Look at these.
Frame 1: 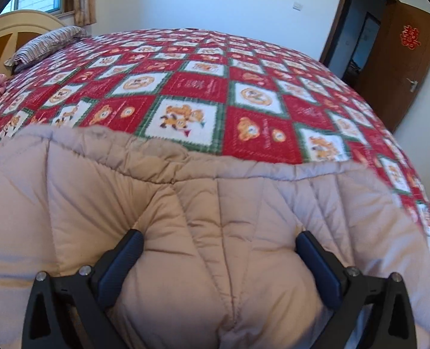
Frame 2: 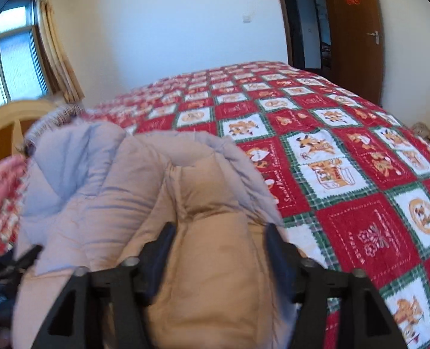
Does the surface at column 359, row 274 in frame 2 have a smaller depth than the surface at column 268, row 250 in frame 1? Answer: Yes.
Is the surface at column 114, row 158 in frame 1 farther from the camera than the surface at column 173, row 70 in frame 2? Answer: No.
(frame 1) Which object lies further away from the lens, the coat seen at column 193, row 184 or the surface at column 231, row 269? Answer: coat seen at column 193, row 184
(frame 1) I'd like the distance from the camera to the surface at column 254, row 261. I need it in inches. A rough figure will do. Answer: 3
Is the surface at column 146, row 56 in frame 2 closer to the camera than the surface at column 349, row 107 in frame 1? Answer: No.
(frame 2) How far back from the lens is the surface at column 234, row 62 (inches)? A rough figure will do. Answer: 71
